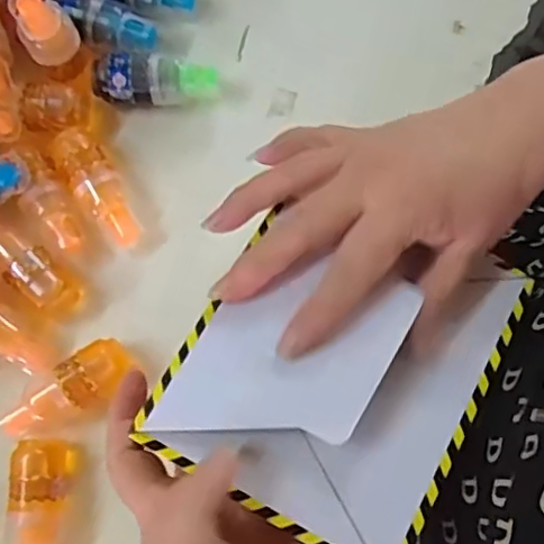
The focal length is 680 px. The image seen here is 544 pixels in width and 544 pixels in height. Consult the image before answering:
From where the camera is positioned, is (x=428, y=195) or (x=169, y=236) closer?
(x=428, y=195)

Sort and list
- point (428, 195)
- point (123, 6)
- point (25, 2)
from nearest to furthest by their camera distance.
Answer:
point (428, 195) → point (25, 2) → point (123, 6)

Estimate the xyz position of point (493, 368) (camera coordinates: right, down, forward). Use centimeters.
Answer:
(10.5, 4.5, 32.2)

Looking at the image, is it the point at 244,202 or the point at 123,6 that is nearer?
the point at 244,202

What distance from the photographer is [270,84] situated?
0.45m

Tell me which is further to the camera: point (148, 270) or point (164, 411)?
point (148, 270)

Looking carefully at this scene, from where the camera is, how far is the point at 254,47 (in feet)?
1.48

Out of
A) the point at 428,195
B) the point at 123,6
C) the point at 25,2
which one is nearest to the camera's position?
the point at 428,195

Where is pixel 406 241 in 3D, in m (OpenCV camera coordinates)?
(0.058, -0.013, 0.296)

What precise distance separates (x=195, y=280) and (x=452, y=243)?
15.7 centimetres

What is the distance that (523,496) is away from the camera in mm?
234

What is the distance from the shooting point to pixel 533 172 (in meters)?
0.30

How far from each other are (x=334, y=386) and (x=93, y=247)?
0.20m

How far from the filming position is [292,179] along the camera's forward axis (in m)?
0.32

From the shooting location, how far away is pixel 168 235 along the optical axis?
418 mm

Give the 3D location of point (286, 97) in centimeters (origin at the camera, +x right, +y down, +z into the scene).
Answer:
(0.9, -11.4, 44.5)

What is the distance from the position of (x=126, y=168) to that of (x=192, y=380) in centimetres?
18.3

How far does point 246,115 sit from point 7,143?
148 millimetres

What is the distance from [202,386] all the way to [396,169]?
127 mm

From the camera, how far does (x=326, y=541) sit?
0.950 ft

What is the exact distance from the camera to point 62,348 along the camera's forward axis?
0.41 m

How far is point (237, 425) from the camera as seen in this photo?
0.956ft

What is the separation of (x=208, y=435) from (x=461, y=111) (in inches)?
7.35
